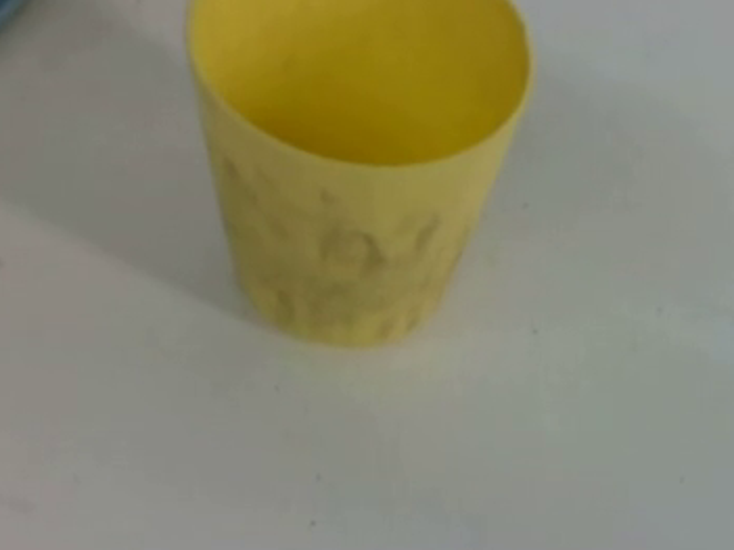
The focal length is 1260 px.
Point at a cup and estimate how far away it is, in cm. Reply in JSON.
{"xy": [362, 61], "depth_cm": 32.8}
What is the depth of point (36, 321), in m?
0.327
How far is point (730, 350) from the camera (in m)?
0.368
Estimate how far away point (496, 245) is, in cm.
37.1
